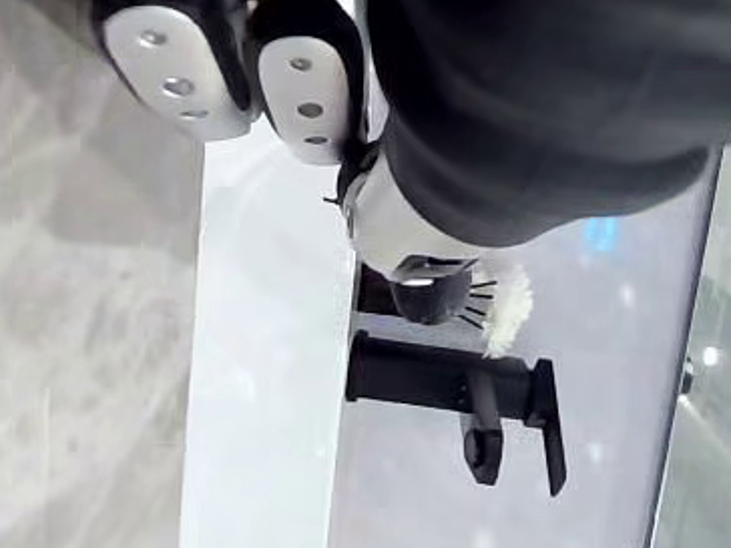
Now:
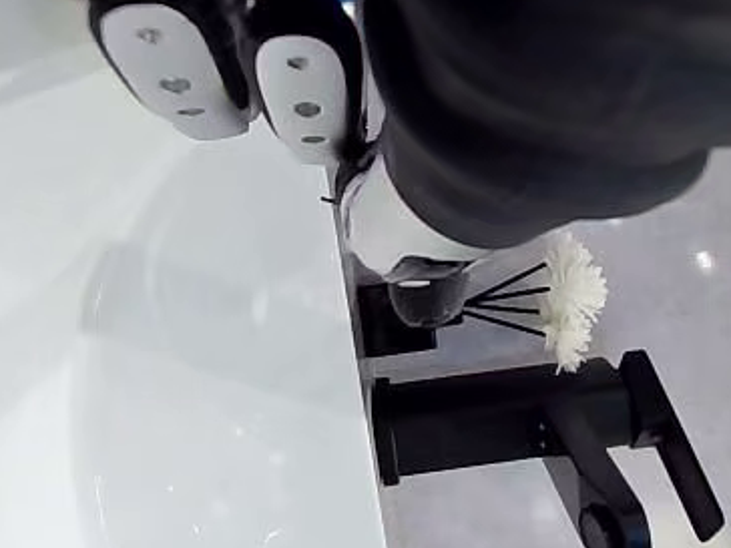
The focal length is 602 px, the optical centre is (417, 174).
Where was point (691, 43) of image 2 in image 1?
on the gripper
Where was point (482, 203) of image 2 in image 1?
on the gripper
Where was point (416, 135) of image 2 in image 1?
on the gripper
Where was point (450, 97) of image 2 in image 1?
on the gripper
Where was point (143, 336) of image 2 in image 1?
[222, 240]
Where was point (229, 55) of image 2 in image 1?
on the gripper
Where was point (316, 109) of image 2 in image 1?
on the gripper
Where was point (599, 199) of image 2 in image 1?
on the gripper
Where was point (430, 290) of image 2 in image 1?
on the gripper
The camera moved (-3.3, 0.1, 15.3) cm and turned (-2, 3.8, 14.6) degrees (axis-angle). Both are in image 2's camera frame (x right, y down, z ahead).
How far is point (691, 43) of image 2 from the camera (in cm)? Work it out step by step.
Same point in image 1: it moves with the camera, so can't triangulate
Depth ≈ 6.1 cm
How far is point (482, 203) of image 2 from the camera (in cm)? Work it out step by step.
Same point in image 1: it moves with the camera, so can't triangulate
Depth ≈ 8.6 cm
